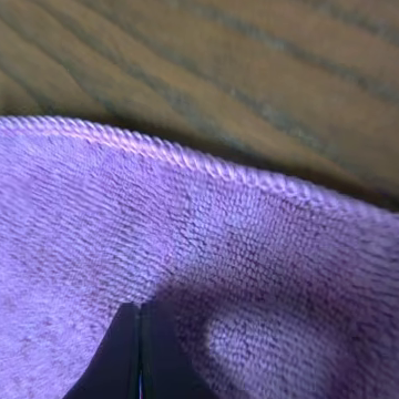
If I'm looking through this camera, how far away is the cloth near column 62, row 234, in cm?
10.9 centimeters
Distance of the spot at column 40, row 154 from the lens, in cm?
11.1 centimeters
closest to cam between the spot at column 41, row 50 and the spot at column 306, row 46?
The spot at column 306, row 46
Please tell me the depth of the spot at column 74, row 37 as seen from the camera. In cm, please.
11.4 centimeters
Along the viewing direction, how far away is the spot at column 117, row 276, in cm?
10.4 centimeters
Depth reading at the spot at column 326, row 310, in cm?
9.1 centimeters
